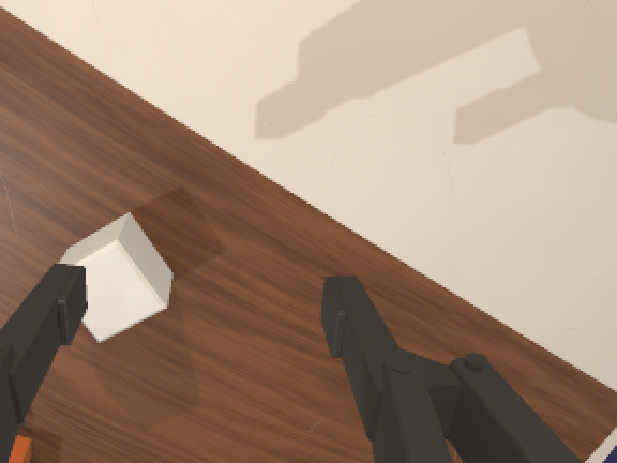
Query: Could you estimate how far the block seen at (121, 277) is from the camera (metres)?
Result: 0.184 metres.
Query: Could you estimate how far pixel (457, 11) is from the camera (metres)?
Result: 0.199 metres.
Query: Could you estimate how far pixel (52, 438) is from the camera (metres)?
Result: 0.242 metres.
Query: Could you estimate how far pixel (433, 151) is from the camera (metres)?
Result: 0.217 metres.
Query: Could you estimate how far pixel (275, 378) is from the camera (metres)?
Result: 0.244 metres.
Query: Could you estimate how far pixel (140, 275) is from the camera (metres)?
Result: 0.185 metres.
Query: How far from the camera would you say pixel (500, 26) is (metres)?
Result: 0.203 metres.
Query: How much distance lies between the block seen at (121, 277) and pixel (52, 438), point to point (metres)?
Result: 0.120 metres.
